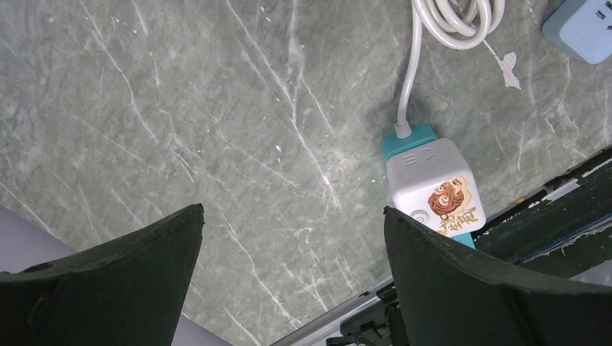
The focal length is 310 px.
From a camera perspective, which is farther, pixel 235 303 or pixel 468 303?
pixel 235 303

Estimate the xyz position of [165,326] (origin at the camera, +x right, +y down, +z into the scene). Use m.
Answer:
(-0.050, 0.054, 0.110)

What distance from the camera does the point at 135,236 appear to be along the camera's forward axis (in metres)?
0.101

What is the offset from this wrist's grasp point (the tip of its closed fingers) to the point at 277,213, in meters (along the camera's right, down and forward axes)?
(-0.025, 0.026, 0.204)

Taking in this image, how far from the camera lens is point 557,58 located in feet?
0.824

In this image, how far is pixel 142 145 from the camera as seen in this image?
326 millimetres

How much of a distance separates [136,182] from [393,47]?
302 mm

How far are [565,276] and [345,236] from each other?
253 mm

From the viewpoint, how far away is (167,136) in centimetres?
31.8

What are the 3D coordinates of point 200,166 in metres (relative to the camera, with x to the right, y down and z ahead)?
(-0.111, -0.009, 0.332)

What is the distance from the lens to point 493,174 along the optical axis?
30.6 centimetres

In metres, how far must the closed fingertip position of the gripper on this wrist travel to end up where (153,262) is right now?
0.066

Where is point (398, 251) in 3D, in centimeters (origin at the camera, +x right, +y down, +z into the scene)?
(3.7, 3.1, 12.4)

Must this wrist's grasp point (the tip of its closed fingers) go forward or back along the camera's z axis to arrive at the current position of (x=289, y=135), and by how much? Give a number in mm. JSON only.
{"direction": "forward", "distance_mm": 156}

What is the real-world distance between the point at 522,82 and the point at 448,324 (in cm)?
26.1

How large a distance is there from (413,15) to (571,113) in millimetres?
170

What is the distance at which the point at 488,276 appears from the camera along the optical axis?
0.231 ft

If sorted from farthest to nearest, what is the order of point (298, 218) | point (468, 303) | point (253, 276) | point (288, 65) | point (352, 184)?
point (253, 276) > point (298, 218) > point (352, 184) > point (288, 65) > point (468, 303)

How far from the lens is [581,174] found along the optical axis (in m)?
0.299

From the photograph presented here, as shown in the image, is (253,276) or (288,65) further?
(253,276)

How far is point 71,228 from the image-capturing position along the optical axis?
1.300ft

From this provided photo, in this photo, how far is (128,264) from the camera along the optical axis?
86 mm

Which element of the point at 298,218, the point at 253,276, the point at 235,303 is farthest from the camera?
the point at 235,303

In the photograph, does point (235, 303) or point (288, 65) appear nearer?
point (288, 65)

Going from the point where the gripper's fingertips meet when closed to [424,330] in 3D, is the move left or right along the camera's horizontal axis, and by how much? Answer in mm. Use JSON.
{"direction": "right", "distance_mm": 44}

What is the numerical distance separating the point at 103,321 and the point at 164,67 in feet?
0.852

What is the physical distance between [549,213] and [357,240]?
201 mm
